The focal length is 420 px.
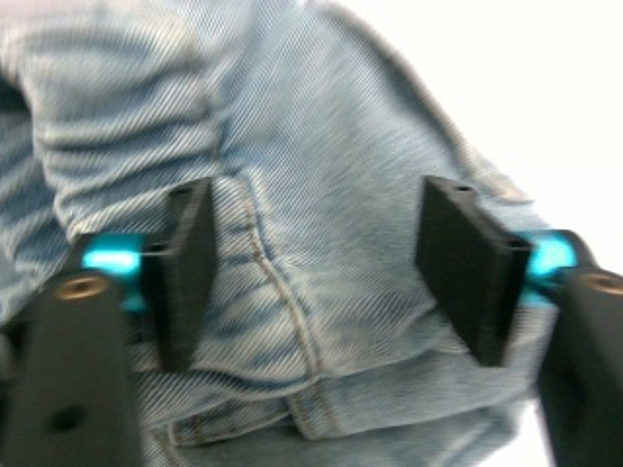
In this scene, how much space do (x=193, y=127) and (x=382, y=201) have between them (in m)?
0.06

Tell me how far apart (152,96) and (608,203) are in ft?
0.64

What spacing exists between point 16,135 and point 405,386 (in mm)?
138

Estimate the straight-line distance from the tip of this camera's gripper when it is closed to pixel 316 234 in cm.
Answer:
1.5

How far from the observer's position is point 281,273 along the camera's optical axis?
0.12 metres

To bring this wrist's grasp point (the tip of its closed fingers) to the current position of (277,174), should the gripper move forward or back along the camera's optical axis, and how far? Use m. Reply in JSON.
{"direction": "forward", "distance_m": 0.021}

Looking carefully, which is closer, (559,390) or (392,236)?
(559,390)

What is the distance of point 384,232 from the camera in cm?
12.7

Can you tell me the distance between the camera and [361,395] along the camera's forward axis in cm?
11.2

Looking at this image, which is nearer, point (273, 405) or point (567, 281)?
point (567, 281)

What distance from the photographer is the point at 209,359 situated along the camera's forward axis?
0.329 ft

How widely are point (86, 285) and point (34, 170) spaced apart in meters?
0.07

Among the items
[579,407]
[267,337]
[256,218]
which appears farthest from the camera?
[256,218]

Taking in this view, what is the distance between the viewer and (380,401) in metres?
0.11

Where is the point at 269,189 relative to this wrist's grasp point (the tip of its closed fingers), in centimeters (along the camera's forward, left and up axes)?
(1.9, 1.5, 2.0)

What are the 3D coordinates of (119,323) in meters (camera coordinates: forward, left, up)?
(0.062, 0.029, -0.014)

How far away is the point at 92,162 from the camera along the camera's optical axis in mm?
118

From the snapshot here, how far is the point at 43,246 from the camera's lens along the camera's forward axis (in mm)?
120

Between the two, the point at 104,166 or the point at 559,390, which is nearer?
the point at 559,390

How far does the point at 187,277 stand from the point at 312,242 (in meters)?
0.05

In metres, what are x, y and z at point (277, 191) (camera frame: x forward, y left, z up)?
(0.132, 0.011, 0.013)

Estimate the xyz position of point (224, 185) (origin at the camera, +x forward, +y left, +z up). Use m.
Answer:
(0.127, 0.026, 0.014)

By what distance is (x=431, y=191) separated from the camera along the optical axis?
0.344 ft

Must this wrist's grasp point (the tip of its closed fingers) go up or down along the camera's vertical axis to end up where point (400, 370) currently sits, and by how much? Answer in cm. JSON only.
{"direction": "down", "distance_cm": 3.0}

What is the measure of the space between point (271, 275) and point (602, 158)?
18.4 cm

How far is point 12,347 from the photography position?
65 mm

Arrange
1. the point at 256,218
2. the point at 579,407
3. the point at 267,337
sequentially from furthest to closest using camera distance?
the point at 256,218 → the point at 267,337 → the point at 579,407
